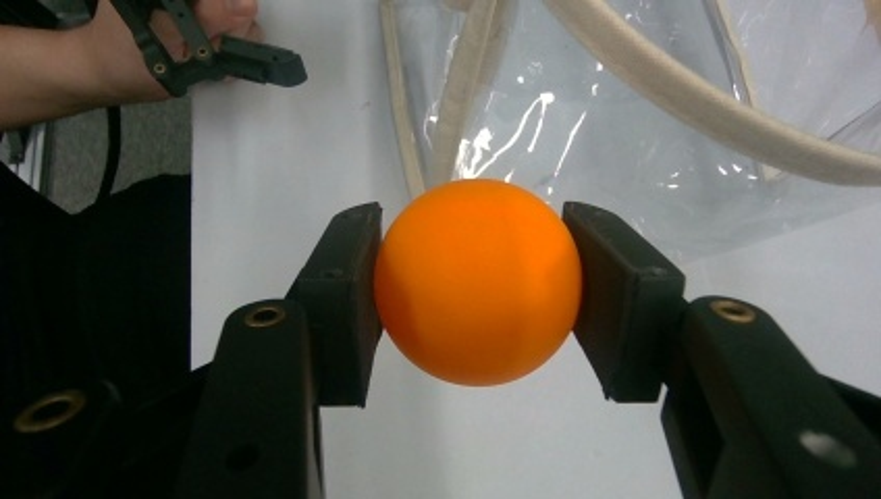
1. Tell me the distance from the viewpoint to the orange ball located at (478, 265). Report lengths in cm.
8.7
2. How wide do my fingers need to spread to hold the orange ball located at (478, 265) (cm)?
4.2
